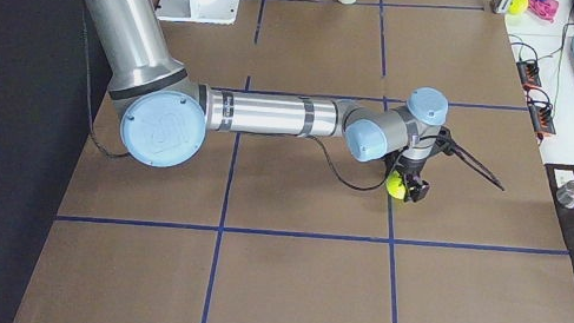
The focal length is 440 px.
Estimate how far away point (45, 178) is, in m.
1.146
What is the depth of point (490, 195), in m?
1.071
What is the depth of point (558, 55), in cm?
147.2
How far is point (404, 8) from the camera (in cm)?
145.5
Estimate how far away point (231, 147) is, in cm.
114.8
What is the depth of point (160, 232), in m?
1.018
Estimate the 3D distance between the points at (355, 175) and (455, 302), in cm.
35.8
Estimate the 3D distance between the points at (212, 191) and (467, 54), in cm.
86.1
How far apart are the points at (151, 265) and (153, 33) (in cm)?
59.8
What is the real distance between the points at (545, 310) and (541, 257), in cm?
11.3
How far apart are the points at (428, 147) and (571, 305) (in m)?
0.471
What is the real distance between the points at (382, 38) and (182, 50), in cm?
62.7
